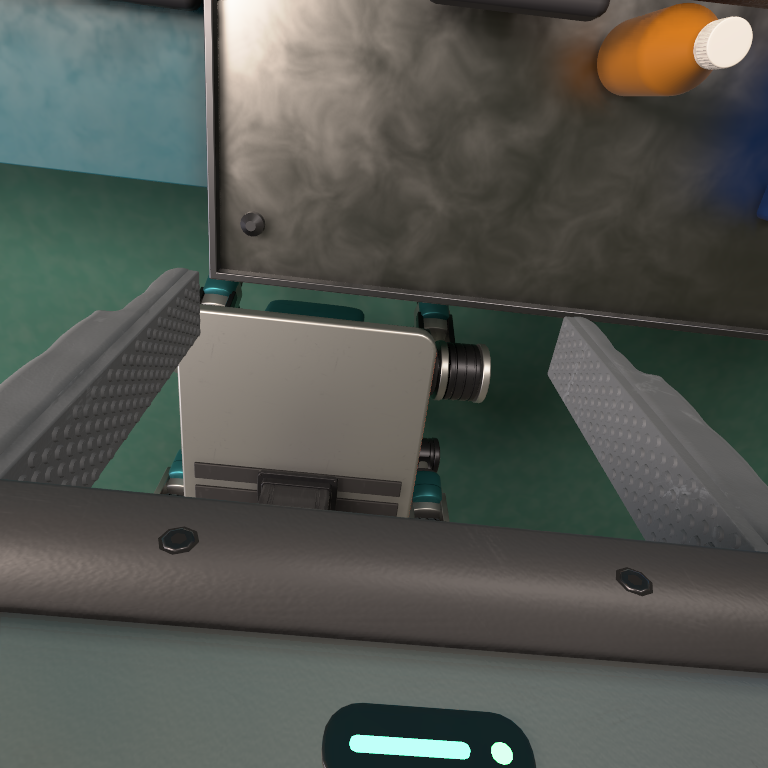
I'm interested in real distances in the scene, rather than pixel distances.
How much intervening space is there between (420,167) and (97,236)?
1.094 meters

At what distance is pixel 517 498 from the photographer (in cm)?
179.8

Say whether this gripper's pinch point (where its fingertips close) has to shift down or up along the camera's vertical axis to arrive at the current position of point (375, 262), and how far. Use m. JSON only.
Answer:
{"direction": "up", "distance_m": 0.129}

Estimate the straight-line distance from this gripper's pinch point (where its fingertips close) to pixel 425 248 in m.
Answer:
0.520

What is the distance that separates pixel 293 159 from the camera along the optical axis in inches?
25.92

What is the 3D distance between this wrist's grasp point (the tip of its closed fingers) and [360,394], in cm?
60.9

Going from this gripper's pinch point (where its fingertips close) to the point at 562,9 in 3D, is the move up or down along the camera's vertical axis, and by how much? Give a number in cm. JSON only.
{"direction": "up", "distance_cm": 29.9}

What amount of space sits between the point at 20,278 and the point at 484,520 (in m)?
1.493

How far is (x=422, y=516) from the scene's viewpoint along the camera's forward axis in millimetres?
1090

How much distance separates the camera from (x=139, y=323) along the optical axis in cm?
15.2

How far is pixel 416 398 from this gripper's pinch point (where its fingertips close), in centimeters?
61.3

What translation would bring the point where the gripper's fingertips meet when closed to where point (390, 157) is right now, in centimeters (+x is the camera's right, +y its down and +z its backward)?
(0.8, -23.8, -45.0)

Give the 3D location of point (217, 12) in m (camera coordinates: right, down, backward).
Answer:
(-0.173, -0.385, -0.595)

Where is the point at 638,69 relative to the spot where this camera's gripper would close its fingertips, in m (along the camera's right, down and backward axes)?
(0.230, -0.262, -0.309)

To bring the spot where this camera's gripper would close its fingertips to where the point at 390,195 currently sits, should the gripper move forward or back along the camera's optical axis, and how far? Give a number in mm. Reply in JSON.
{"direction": "forward", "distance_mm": 468}

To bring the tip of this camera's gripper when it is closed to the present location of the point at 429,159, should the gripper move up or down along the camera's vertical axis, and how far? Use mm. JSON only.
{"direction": "up", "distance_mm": 236}

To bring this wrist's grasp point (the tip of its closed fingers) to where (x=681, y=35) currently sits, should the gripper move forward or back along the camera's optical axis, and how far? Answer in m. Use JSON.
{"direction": "forward", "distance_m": 0.262}

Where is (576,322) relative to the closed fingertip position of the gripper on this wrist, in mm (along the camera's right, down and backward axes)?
(68, 0, 6)

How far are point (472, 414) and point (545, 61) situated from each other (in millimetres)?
1139

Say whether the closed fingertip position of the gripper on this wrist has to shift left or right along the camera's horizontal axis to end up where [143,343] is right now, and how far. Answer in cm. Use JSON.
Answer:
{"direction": "left", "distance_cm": 6.2}
